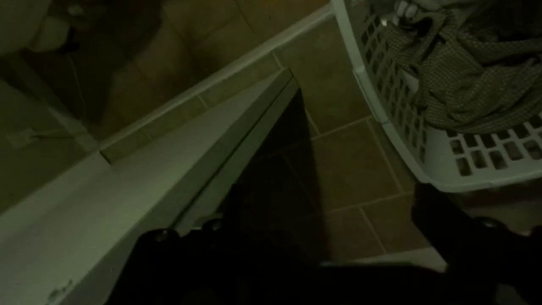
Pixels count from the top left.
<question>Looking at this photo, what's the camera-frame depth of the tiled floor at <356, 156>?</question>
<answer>approximately 38.3 inches</answer>
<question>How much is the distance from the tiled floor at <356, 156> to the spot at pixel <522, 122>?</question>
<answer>approximately 16.3 inches</answer>
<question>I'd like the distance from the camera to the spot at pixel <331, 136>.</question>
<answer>approximately 37.8 inches</answer>
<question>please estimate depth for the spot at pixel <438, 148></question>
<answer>approximately 29.8 inches</answer>
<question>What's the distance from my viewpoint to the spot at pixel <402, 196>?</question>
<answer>approximately 39.6 inches</answer>
